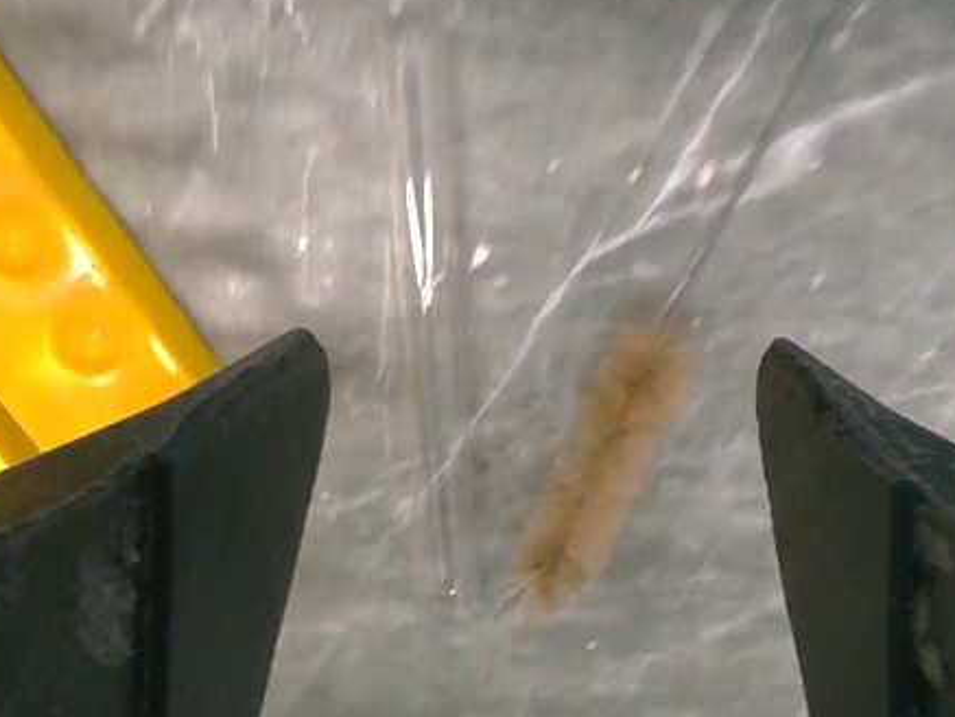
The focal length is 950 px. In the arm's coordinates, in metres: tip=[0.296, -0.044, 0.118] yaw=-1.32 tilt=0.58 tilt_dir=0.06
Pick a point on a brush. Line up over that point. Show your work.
Brush: pixel (641, 377)
Spot straight below the gripper: (504, 166)
Error right in the picture ≈ 0.041 m
Error up in the picture ≈ -0.066 m
Picture right, in the arm's axes = (cos(yaw), sin(yaw)) = (cos(-1.32), sin(-1.32)) = (0.248, -0.969)
Picture up, in the arm's axes = (-sin(yaw), cos(yaw)) = (0.969, 0.248)
Move = error right * picture right + error up * picture up = 0.041 * (0.248, -0.969) + (-0.066) * (0.969, 0.248) = (-0.054, -0.056) m
Target = tip + move = (0.296, -0.044) + (-0.054, -0.056) = (0.242, -0.100) m
Distance to move = sqrt((-0.054)^2 + (-0.056)^2) = 0.078 m
Lined up already (within 0.02 m)? 0.078 >= 0.02, so no
